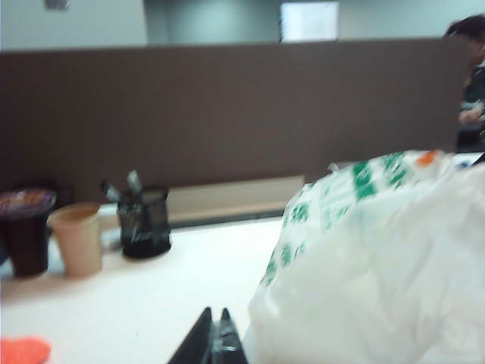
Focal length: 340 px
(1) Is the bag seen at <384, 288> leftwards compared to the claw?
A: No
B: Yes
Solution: A
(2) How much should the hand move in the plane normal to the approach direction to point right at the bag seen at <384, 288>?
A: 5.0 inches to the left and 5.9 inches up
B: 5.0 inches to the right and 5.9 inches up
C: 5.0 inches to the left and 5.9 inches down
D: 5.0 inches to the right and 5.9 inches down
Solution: D
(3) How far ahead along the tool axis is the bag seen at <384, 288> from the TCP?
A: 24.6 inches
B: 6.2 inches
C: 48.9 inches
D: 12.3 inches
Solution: B
